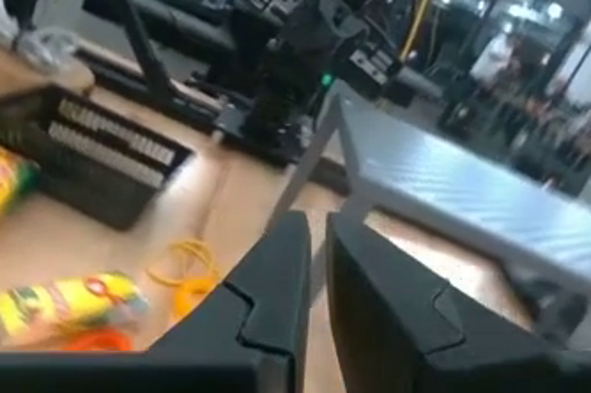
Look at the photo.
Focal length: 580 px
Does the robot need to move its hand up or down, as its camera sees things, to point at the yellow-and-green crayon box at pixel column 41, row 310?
down
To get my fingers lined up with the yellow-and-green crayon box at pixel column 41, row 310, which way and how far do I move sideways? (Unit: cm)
13.3 cm left
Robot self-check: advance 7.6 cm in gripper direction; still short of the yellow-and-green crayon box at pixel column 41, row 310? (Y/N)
Y
